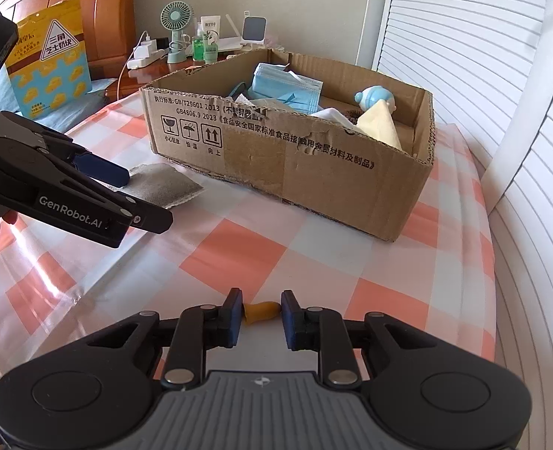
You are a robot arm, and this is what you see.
**Question:** Determine whether the point at (112, 350) is located at a distance greater than 4 inches from the camera.
**Answer:** no

**Question:** Give me the direct distance from the point at (112, 350) to the point at (297, 357).
**Answer:** around 4.3 inches

**Question:** Distance of the point at (313, 162) from the lens?
**Answer:** around 7.5 inches

**Question:** Under 8 inches from the camera, the point at (297, 357)?
**Answer:** yes

**Question:** What's the distance from my viewpoint to the point at (158, 15)?
**Answer:** around 29.6 inches

**Question:** Work out how far the point at (452, 121) is from the camera's viewpoint.
**Answer:** around 17.3 inches

